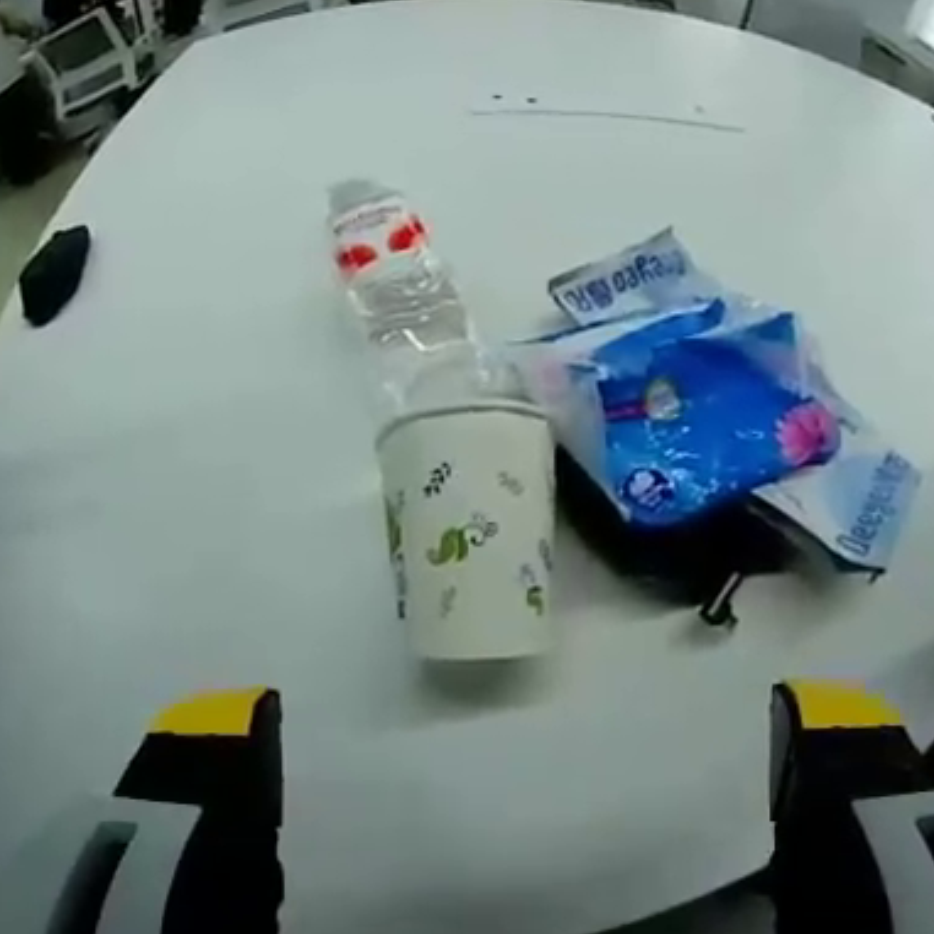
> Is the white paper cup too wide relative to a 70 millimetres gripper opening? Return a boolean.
False
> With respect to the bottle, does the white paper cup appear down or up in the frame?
Down.
